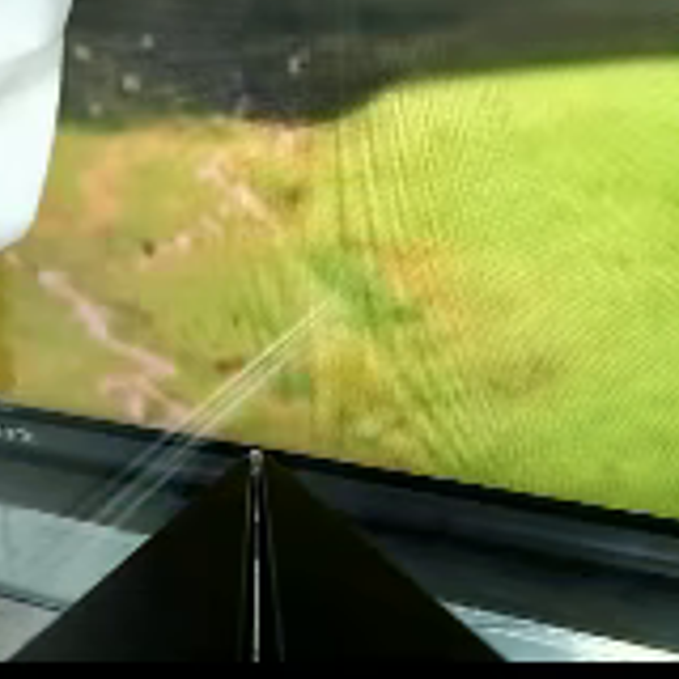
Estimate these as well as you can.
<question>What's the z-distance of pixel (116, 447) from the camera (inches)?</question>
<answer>14.5 in</answer>
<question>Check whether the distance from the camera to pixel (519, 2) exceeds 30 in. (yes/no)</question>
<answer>no</answer>
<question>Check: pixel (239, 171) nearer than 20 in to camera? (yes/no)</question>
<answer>yes</answer>
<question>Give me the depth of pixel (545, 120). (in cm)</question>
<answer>27.8 cm</answer>
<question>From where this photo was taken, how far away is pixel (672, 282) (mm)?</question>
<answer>282 mm</answer>
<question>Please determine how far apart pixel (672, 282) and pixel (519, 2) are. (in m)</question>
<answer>0.088 m</answer>
